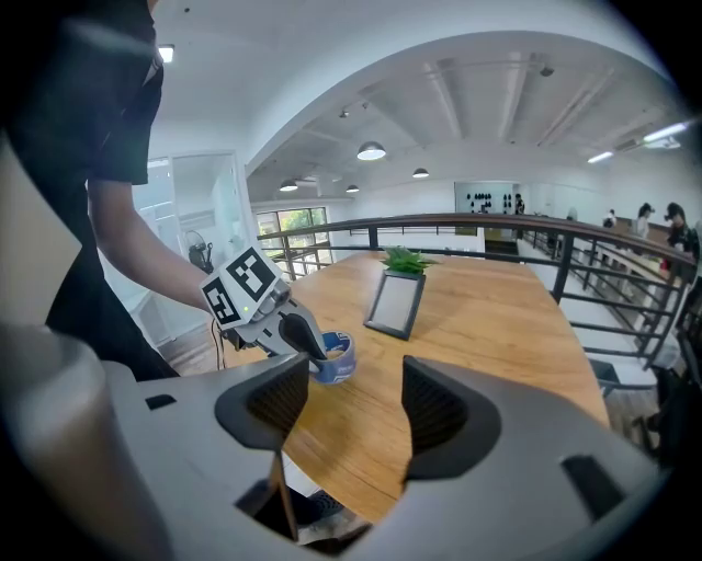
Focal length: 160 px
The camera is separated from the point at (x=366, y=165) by 545cm.
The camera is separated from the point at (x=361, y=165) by 544cm.
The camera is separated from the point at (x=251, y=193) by 379cm.
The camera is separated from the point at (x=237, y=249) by 269cm.
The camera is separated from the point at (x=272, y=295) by 21cm.
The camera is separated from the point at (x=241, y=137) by 180cm.
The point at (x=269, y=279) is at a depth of 20cm.
